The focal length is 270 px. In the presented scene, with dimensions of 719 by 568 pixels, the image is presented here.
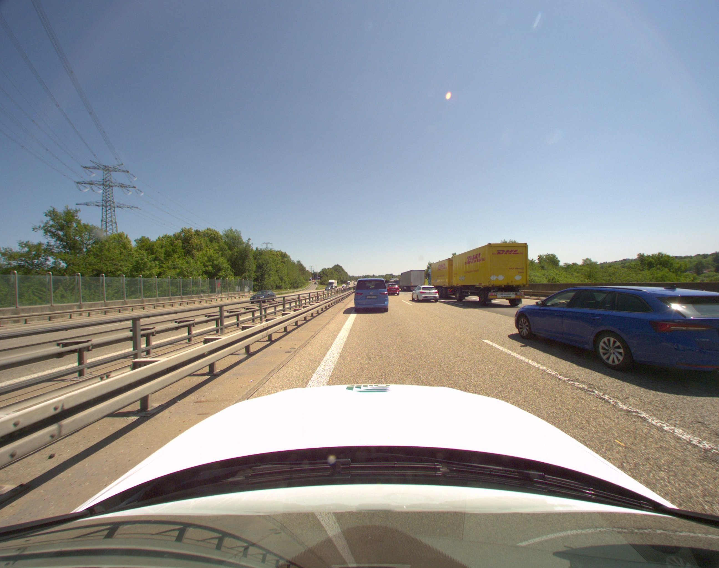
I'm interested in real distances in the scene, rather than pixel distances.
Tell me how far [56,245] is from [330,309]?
55.9 meters

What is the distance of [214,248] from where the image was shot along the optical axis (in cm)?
5305

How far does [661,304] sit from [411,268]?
147ft

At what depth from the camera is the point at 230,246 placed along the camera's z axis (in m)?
55.9

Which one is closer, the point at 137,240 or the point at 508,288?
the point at 508,288

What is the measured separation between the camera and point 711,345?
361 cm

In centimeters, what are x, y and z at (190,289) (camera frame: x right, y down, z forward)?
(-2361, 102, 3641)

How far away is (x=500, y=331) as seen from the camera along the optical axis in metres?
8.56

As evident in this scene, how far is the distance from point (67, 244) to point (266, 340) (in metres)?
57.3

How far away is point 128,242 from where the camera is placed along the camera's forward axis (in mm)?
53400

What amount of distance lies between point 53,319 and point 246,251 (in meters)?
37.2

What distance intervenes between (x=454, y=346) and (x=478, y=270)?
13.6 meters

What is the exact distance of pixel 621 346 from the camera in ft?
15.1

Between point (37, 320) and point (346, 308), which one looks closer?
point (346, 308)

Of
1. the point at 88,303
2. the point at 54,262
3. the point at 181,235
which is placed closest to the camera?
the point at 88,303

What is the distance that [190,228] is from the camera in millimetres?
58840

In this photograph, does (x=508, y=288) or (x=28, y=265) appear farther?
(x=28, y=265)

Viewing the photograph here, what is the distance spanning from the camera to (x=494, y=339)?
7.35 meters

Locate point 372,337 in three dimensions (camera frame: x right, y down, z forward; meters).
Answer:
(0.22, 1.58, 7.79)

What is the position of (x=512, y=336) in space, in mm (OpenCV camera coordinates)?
(4302, 1542, 7832)

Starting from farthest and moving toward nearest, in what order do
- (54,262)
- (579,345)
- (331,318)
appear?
(54,262) → (331,318) → (579,345)

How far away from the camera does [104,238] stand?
44.0 meters

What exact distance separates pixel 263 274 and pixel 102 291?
44.0m
